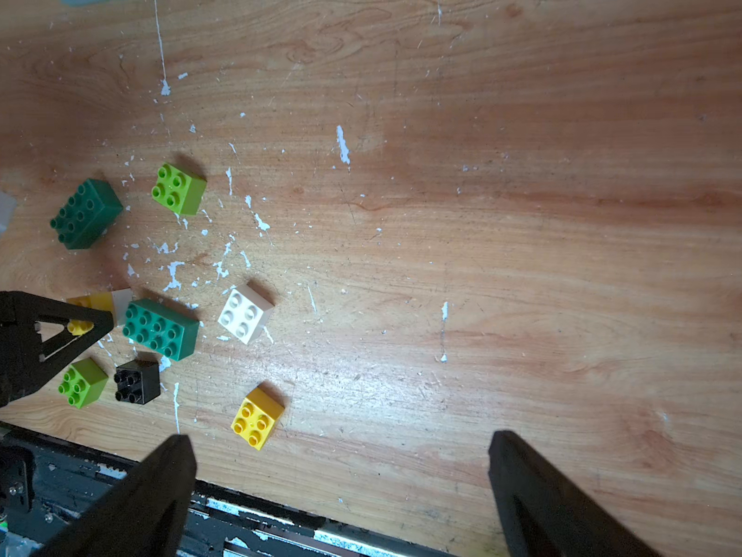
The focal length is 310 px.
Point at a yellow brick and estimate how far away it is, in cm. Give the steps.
Position in the image: (259, 412)
Edge pixels: (240, 408), (273, 427)
Apparent span = sqrt((273 - 240)^2 + (427 - 408)^2) = 38 px
Actual span ≈ 3.2 cm
Distance from the camera = focal length * actual span / apparent span = 310 * 3.2 / 38 = 26.1 cm
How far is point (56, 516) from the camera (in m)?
0.368
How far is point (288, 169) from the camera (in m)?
0.253
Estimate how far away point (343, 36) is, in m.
0.232
